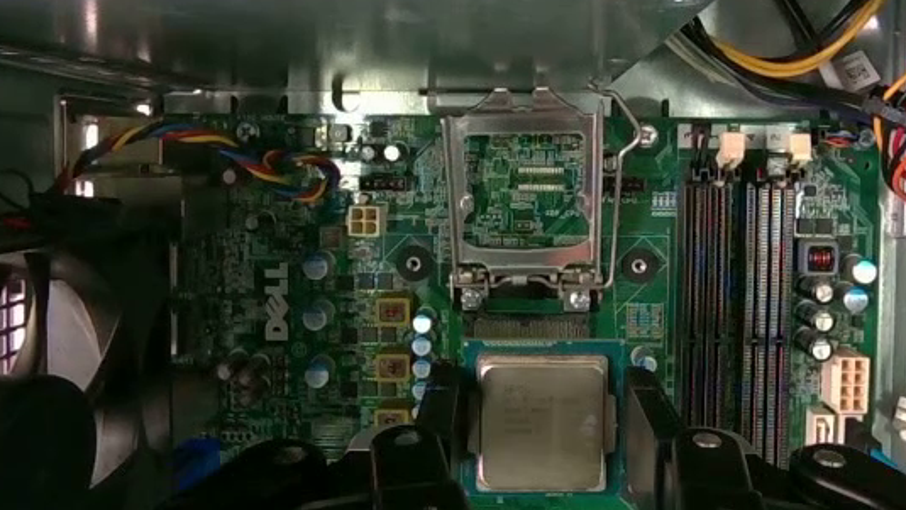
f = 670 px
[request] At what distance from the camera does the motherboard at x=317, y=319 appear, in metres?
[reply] 0.219
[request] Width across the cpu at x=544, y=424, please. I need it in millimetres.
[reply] 30
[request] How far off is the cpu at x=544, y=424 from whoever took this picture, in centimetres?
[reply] 15.4
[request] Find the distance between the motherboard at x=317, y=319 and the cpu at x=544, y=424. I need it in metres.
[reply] 0.097
